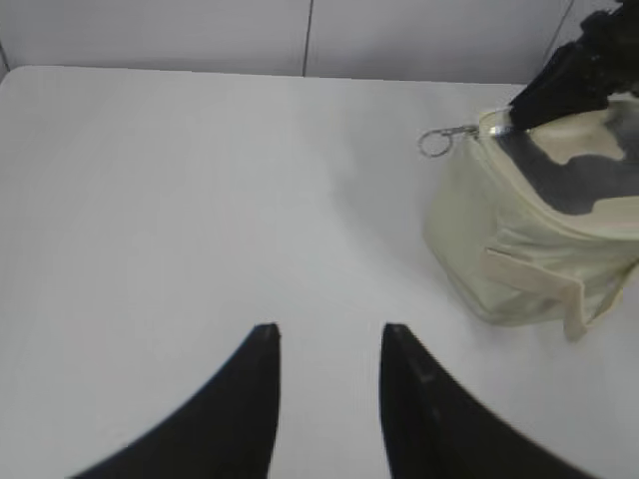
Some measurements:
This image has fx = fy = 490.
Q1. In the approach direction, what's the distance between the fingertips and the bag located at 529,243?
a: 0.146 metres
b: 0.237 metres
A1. b: 0.237 metres

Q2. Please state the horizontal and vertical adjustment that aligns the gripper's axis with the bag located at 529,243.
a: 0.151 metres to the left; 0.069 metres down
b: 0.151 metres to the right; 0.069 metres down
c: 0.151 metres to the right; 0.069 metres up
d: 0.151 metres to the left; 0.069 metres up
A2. b: 0.151 metres to the right; 0.069 metres down

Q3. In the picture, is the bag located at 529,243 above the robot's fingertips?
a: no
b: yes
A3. b: yes

